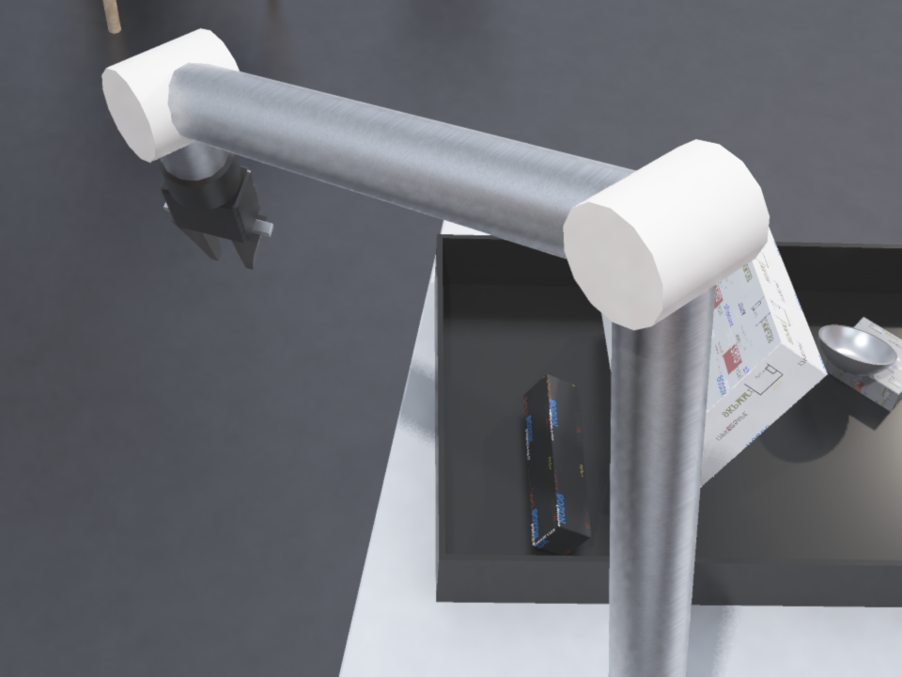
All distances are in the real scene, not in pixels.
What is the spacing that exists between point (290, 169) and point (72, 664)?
1418 millimetres

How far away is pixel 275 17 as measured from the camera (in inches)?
118.88

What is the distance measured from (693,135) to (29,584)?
164.2 cm

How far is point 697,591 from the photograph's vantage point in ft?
3.865

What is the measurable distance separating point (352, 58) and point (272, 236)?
585mm

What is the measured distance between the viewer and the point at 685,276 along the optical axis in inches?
22.50

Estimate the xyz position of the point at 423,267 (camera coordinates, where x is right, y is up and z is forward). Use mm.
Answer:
(-54, 138, 2522)

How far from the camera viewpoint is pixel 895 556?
1.237 metres

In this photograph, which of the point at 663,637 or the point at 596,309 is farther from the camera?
the point at 596,309

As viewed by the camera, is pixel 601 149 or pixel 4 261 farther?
pixel 601 149

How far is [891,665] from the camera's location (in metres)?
1.166

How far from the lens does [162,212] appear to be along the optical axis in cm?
258.8

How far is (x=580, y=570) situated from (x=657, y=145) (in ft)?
5.852

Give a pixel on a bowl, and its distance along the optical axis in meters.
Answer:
(855, 350), 1.359 meters

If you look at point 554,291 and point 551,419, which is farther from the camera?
point 554,291

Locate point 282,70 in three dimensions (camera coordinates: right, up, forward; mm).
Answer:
(-377, 597, 2893)

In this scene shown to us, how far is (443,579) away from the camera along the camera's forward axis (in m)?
1.156

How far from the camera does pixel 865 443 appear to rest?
132.3 cm
